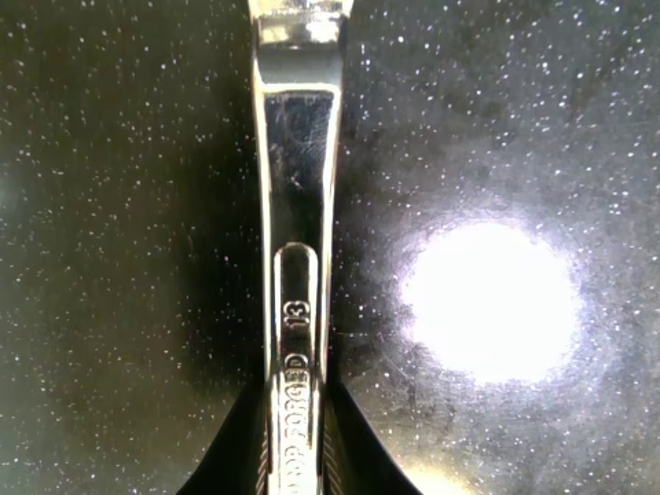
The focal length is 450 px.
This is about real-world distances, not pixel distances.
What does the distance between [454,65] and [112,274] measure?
0.260 feet

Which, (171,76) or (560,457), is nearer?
(171,76)

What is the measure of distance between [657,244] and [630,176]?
0.016 m

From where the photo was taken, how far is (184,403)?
9.7 centimetres

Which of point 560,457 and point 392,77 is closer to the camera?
point 392,77

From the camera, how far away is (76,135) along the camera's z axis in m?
0.082

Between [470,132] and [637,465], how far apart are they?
0.285 ft

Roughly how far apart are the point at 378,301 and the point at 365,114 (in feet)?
0.125

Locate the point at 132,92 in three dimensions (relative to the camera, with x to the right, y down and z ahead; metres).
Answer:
(-0.038, -0.030, 0.081)

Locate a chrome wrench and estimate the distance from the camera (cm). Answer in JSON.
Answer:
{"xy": [299, 164], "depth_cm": 7.2}

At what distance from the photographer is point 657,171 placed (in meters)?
0.093

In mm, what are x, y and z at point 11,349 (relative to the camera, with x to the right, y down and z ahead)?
(-71, 23, 91)

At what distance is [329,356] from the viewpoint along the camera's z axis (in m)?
0.098

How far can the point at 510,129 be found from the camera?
3.51 inches

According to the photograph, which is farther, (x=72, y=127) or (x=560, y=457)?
(x=560, y=457)

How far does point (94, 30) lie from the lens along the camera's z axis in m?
0.078

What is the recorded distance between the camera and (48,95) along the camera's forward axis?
0.080 metres

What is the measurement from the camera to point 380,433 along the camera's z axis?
10.3 cm
